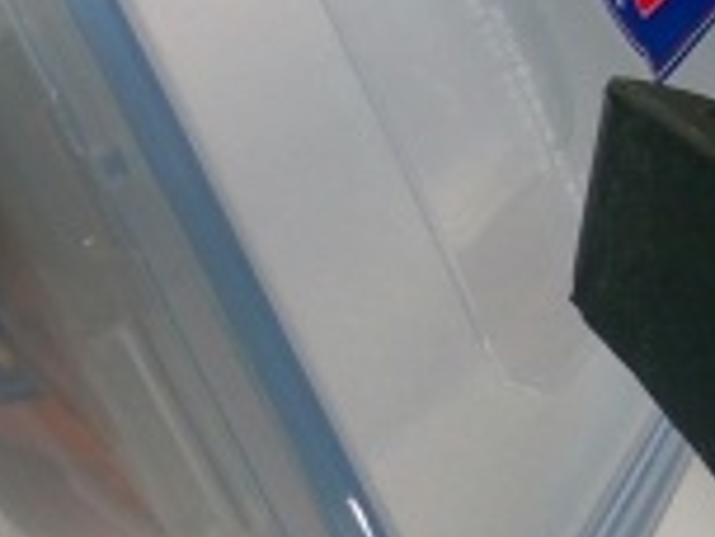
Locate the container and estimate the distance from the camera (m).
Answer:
(293, 7), 0.084 m

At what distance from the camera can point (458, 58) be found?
98mm

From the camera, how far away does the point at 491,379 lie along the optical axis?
0.324 ft

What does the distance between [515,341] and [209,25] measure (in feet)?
0.13

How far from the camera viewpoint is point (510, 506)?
9.2 centimetres

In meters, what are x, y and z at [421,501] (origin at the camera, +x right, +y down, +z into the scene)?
(0.005, 0.018, 0.084)

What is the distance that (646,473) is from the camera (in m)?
0.11

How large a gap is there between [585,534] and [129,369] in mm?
47

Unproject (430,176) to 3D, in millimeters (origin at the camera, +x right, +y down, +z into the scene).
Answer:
(6, -8, 95)

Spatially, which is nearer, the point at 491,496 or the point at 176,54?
the point at 176,54

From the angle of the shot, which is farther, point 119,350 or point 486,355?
point 486,355

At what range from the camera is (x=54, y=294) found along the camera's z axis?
0.256ft

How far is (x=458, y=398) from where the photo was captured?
0.312ft

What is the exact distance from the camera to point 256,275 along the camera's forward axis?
72mm

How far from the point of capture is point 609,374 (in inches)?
4.24
